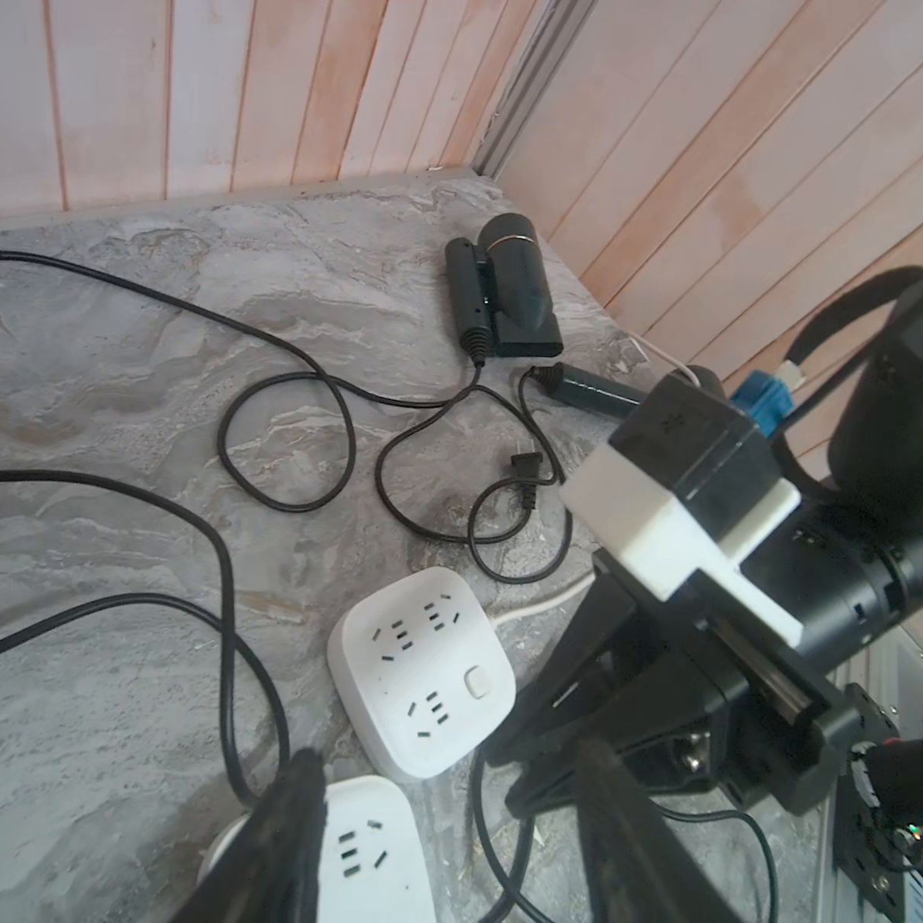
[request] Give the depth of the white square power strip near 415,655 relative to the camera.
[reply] About 29.3 cm
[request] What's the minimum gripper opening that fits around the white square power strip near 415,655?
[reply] About 9.8 cm
